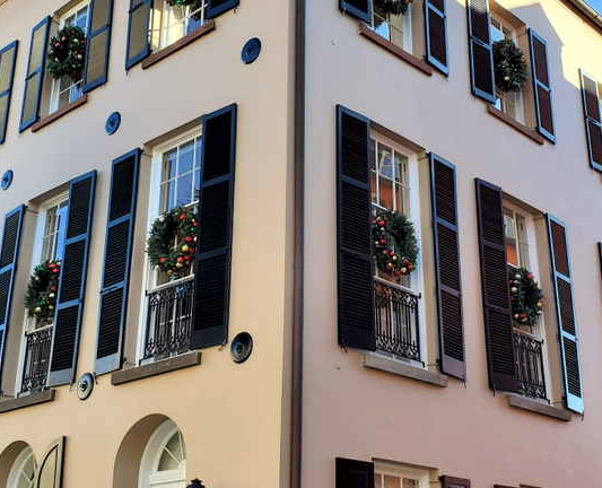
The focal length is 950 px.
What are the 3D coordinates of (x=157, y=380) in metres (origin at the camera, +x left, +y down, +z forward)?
(1.46, 1.39, 9.69)

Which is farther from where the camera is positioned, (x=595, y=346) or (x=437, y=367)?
(x=595, y=346)

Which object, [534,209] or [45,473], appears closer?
[45,473]

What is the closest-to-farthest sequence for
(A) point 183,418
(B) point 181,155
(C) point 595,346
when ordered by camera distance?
(A) point 183,418, (B) point 181,155, (C) point 595,346

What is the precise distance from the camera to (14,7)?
14736mm

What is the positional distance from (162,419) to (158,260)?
168cm

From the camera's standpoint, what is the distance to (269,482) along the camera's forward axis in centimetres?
827

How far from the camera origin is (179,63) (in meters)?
11.1

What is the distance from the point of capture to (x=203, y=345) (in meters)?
9.24

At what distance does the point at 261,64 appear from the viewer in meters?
9.93

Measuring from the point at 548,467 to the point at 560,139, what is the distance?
16.4ft

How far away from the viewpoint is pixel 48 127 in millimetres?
12993

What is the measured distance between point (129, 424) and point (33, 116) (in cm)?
542

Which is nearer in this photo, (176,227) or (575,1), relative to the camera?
(176,227)

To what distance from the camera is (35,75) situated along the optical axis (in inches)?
534

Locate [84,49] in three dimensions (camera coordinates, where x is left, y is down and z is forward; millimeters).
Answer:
(3007, -2702, 12998)

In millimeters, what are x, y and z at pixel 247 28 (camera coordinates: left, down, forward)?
(578, -2340, 10266)

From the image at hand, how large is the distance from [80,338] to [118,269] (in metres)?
0.97

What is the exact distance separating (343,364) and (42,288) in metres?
4.67

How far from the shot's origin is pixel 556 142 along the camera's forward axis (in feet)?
45.3

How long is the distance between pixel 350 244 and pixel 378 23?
3.30 meters

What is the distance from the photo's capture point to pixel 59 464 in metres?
10.5

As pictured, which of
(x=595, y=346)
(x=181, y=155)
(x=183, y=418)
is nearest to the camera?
(x=183, y=418)
